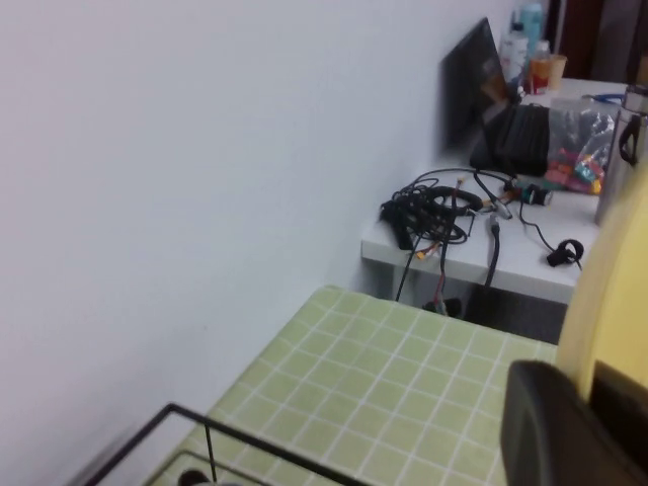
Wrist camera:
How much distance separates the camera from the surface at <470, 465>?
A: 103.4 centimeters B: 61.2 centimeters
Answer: B: 61.2 centimeters
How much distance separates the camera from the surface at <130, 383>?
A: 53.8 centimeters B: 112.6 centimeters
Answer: A: 53.8 centimeters
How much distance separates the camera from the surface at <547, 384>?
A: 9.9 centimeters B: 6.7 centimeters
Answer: A: 9.9 centimeters
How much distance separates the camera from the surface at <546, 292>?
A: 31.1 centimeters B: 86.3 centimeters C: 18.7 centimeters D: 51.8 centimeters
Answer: B: 86.3 centimeters
